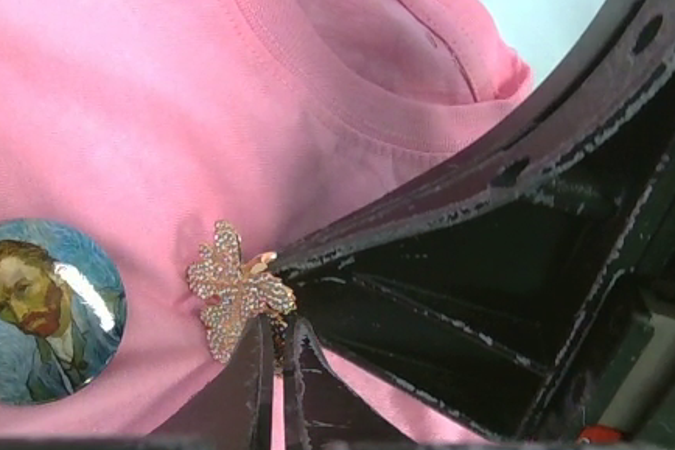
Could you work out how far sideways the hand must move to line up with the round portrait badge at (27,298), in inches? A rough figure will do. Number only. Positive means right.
-2
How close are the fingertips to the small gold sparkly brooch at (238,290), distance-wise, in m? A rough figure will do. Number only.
0.02
